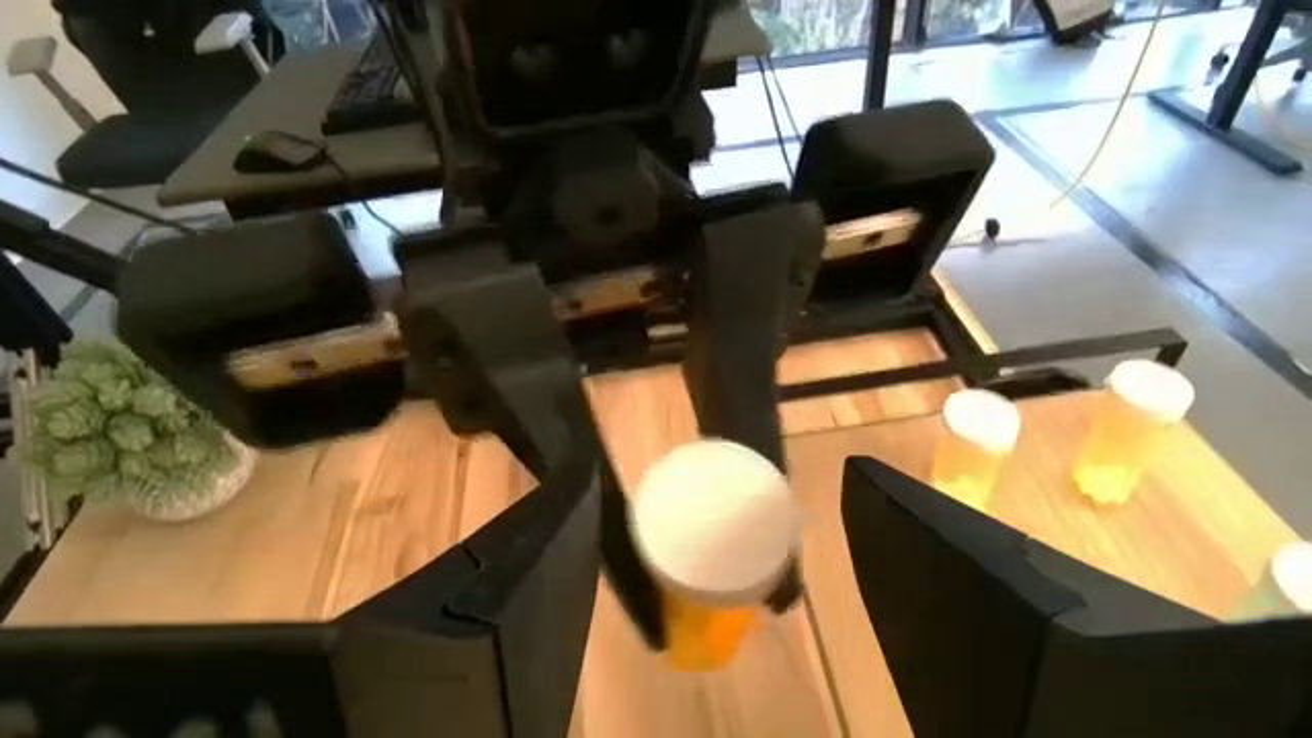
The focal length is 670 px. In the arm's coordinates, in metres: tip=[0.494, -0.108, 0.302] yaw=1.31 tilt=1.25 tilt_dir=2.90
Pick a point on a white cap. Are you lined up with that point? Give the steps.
White cap: at (712, 513)
Spot straight below the gripper: (733, 494)
Offset right in the picture ≈ -0.004 m
Offset up in the picture ≈ -0.003 m
Picture right, in the arm's axes = (cos(yaw), sin(yaw)) = (cos(1.31), sin(1.31)) = (0.258, 0.966)
Picture up, in the arm's axes = (-sin(yaw), cos(yaw)) = (-0.966, 0.258)
Move = offset right * picture right + offset up * picture up = -0.004 * (0.258, 0.966) + (-0.003) * (-0.966, 0.258) = (0.002, -0.005) m
Target = tip + move = (0.494, -0.108) + (0.002, -0.005) = (0.496, -0.113) m
Length of the move = sqrt(0.002^2 + (-0.005)^2) = 0.005 m
Lined up (within 0.02 m)? 0.005 < 0.02, so yes
